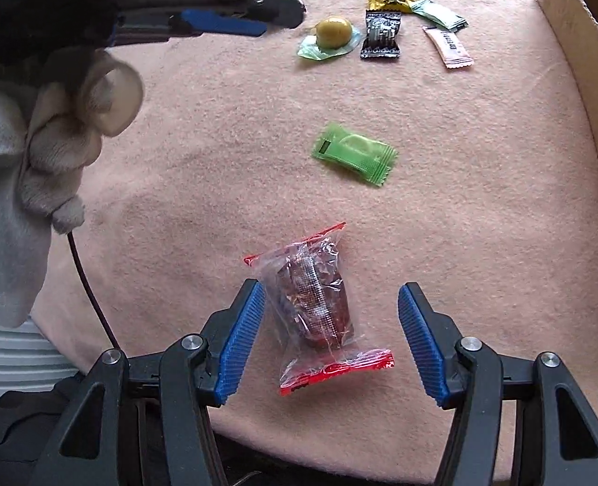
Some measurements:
the pink felt tabletop seen at (491, 245) depth value (cm) = 13.5
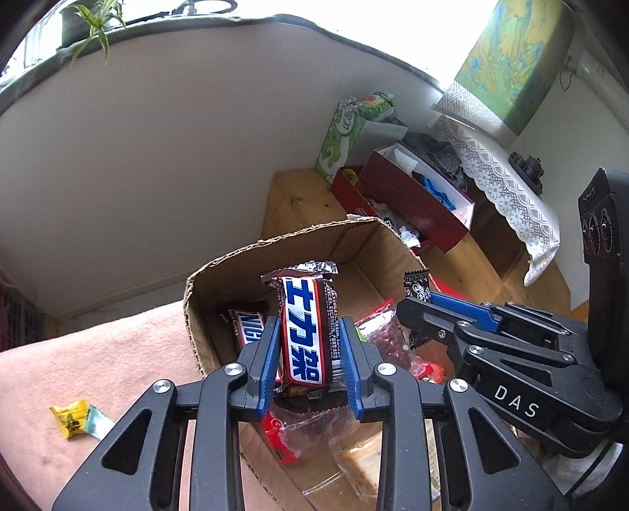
the open cardboard box seen at (275, 244) depth value (cm) = 15.8
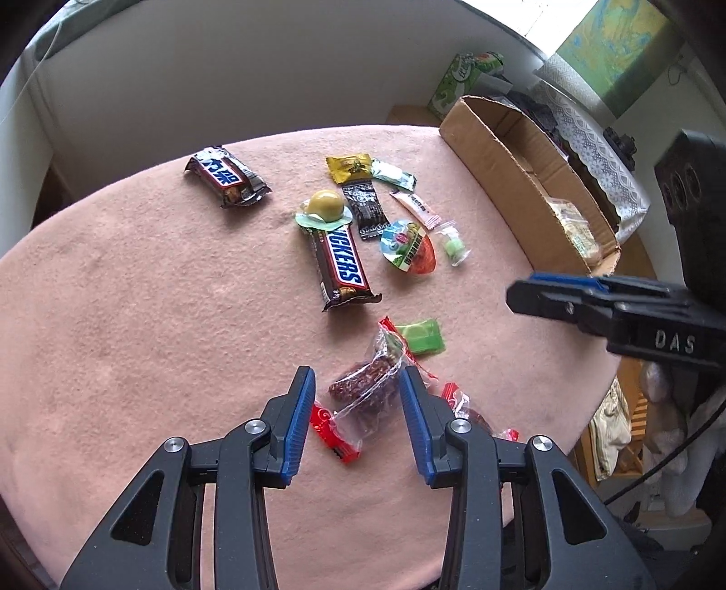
the pink stick seen at (415, 207) depth value (cm) = 23.2
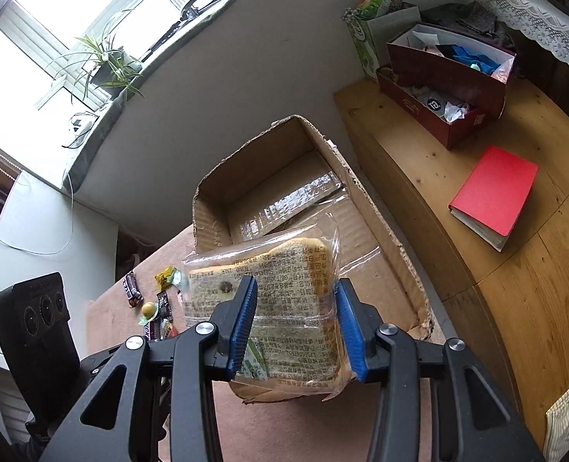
the red book seen at (492, 194) depth value (cm) = 33.5
